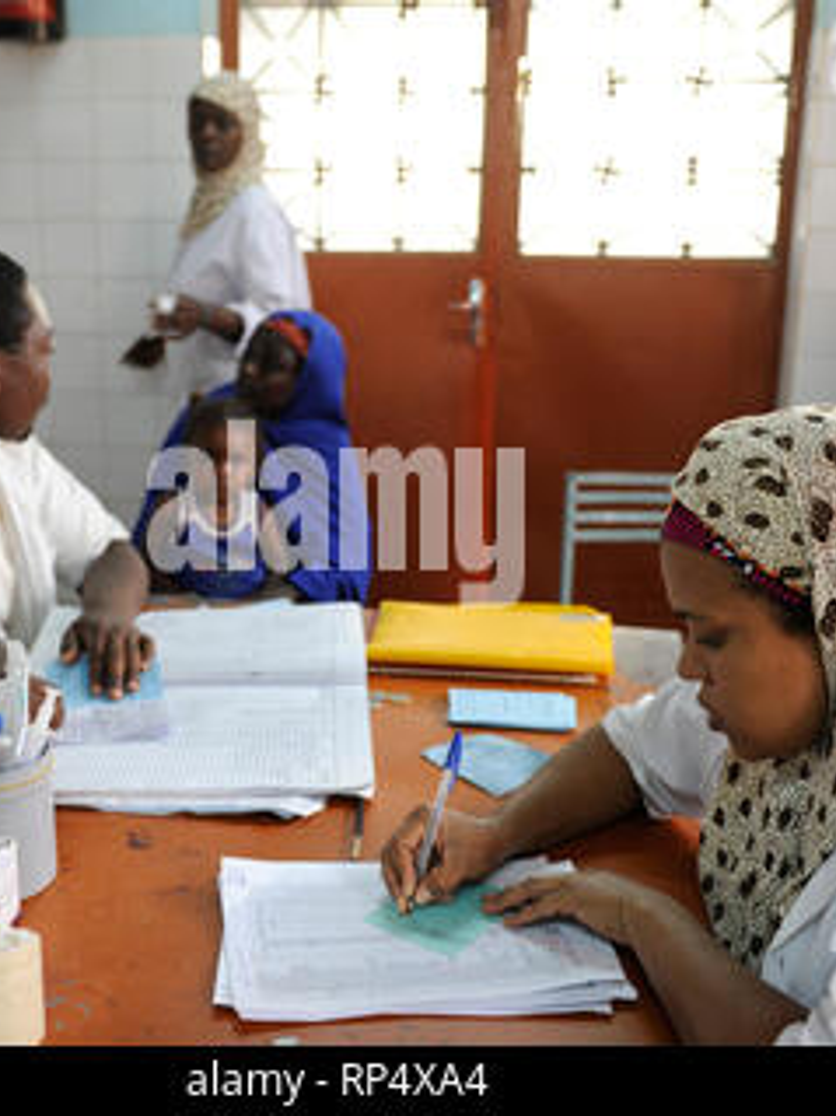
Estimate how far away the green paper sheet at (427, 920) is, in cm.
114.7
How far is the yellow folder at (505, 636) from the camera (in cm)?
184.4
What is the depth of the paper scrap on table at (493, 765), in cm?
152.3
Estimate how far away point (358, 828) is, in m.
1.354
